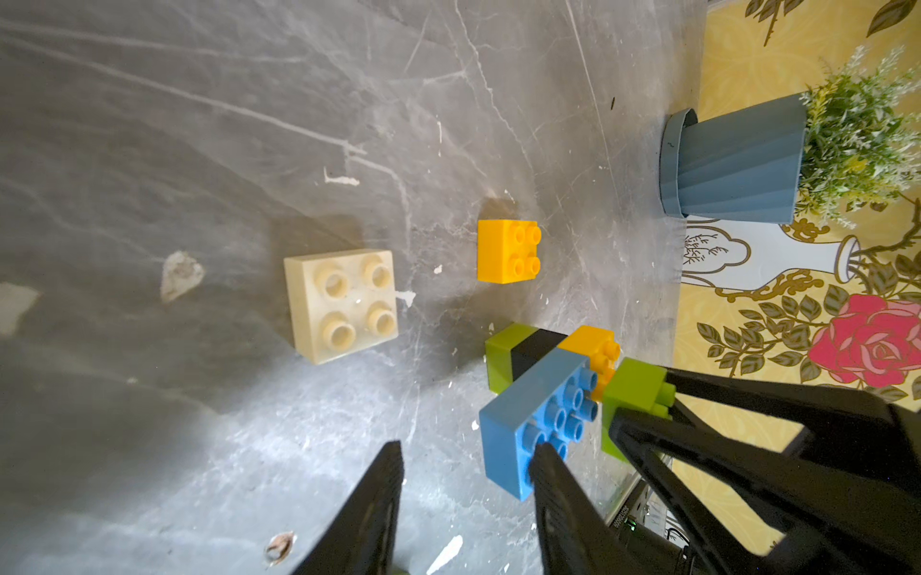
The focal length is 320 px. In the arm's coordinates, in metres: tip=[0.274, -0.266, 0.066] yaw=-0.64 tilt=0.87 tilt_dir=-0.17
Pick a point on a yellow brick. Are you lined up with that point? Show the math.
Yellow brick: pixel (506, 238)
Where the gripper would land if it went straight down: (361, 396)
Error right in the picture ≈ 0.073 m
Error up in the picture ≈ 0.062 m
Picture right, in the arm's axes = (cos(yaw), sin(yaw)) = (cos(-0.64), sin(-0.64)) = (0.802, -0.597)
Picture up, in the arm's axes = (-sin(yaw), cos(yaw)) = (0.597, 0.802)
Move = error right * picture right + error up * picture up = 0.073 * (0.802, -0.597) + 0.062 * (0.597, 0.802) = (0.096, 0.006) m
Goal = tip + move = (0.274, -0.266) + (0.096, 0.006) = (0.370, -0.260) m
Distance to move = sqrt(0.096^2 + 0.006^2) = 0.096 m
Lined up (within 0.02 m)? 0.096 >= 0.02, so no
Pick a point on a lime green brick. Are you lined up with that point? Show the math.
Lime green brick: pixel (500, 344)
Where the gripper would land if it went straight down: (361, 396)
Error right in the picture ≈ 0.081 m
Error up in the picture ≈ 0.005 m
Picture right, in the arm's axes = (cos(yaw), sin(yaw)) = (cos(-0.64), sin(-0.64)) = (0.802, -0.597)
Picture up, in the arm's axes = (-sin(yaw), cos(yaw)) = (0.597, 0.802)
Move = error right * picture right + error up * picture up = 0.081 * (0.802, -0.597) + 0.005 * (0.597, 0.802) = (0.068, -0.044) m
Goal = tip + move = (0.274, -0.266) + (0.068, -0.044) = (0.342, -0.310) m
Distance to move = sqrt(0.068^2 + (-0.044)^2) = 0.081 m
Lined up (within 0.02 m)? 0.081 >= 0.02, so no
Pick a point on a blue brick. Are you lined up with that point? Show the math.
Blue brick: pixel (545, 408)
Where the gripper would land if it went straight down: (361, 396)
Error right in the picture ≈ 0.050 m
Error up in the picture ≈ -0.004 m
Picture right, in the arm's axes = (cos(yaw), sin(yaw)) = (cos(-0.64), sin(-0.64)) = (0.802, -0.597)
Picture up, in the arm's axes = (-sin(yaw), cos(yaw)) = (0.597, 0.802)
Move = error right * picture right + error up * picture up = 0.050 * (0.802, -0.597) + (-0.004) * (0.597, 0.802) = (0.038, -0.033) m
Goal = tip + move = (0.274, -0.266) + (0.038, -0.033) = (0.312, -0.299) m
Distance to move = sqrt(0.038^2 + (-0.033)^2) = 0.050 m
Lined up (within 0.02 m)? 0.050 >= 0.02, so no
